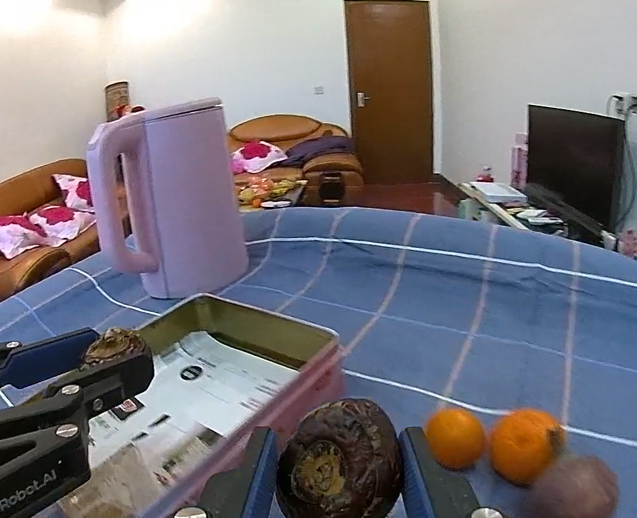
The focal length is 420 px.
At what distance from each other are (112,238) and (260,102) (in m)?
4.094

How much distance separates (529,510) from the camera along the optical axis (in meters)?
0.161

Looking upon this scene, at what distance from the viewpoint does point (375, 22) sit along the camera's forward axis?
3836mm

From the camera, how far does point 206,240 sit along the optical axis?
1.488 ft

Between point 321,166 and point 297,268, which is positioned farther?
point 321,166

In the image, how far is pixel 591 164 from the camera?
1.378 metres

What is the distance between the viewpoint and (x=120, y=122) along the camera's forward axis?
0.364 m

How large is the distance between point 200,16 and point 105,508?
4.687 m

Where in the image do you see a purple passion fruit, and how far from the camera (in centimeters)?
(573,494), 13.9 centimeters

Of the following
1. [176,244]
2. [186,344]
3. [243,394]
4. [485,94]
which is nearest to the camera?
[243,394]

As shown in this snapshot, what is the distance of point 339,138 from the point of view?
364.3cm

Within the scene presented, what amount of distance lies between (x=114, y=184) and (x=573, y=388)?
1.450 feet

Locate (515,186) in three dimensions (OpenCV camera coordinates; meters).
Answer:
(1.134, -0.461, 2.222)

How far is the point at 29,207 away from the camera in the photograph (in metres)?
2.399

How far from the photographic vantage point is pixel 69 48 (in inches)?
126.70

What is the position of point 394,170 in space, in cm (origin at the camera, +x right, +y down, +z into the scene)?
(80.4, -96.9, 439.2)

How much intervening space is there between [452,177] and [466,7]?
1.717 m

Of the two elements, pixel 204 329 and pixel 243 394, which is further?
pixel 204 329
